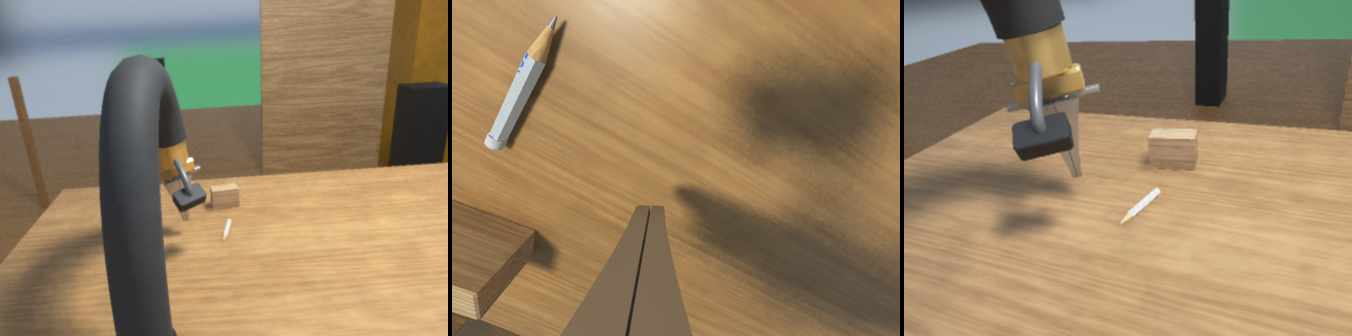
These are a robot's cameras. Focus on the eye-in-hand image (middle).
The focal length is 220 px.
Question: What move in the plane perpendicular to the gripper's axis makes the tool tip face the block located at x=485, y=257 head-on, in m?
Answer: left by 0.116 m / down by 0.055 m

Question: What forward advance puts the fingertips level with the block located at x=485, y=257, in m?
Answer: 0.017 m

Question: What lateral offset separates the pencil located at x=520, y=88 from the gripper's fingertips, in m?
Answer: left by 0.066 m

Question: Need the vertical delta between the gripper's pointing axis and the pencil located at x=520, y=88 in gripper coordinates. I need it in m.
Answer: up by 0.050 m

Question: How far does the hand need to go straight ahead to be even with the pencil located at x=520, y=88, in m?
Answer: 0.034 m

